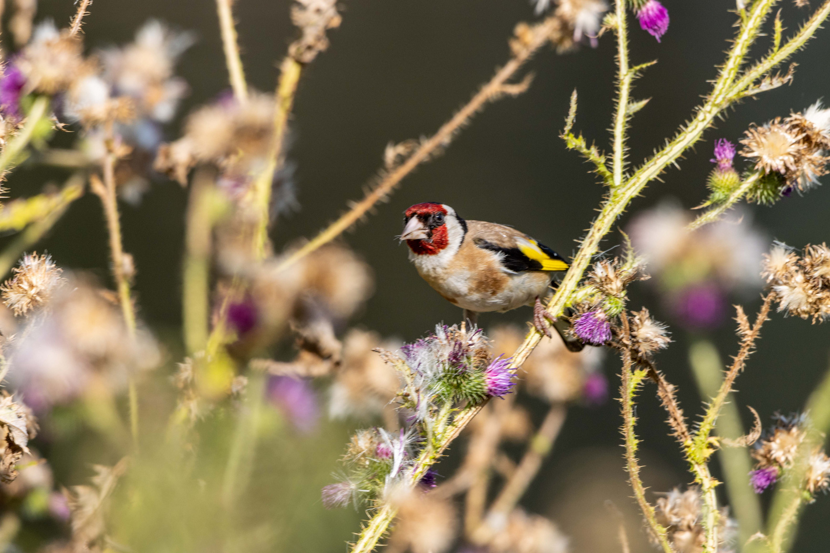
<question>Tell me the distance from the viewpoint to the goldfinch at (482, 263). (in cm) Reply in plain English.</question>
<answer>The goldfinch at (482, 263) has a depth from the camera of 48.1 centimetres.</answer>
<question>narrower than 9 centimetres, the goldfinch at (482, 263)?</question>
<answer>Yes.</answer>
